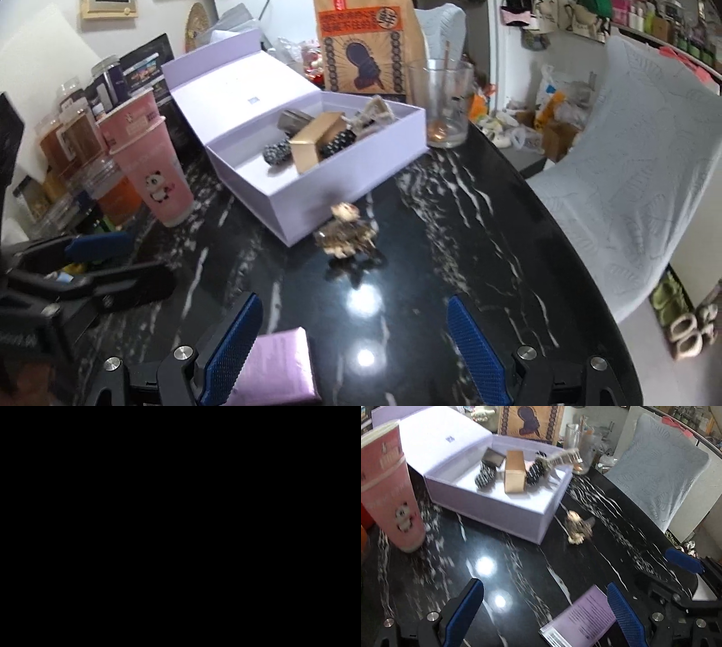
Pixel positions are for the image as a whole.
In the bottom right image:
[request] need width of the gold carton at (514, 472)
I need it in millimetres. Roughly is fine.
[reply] 36
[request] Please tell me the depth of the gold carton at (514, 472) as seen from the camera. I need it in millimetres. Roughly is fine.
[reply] 277
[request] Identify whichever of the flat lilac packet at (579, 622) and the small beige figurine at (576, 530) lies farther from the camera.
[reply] small beige figurine
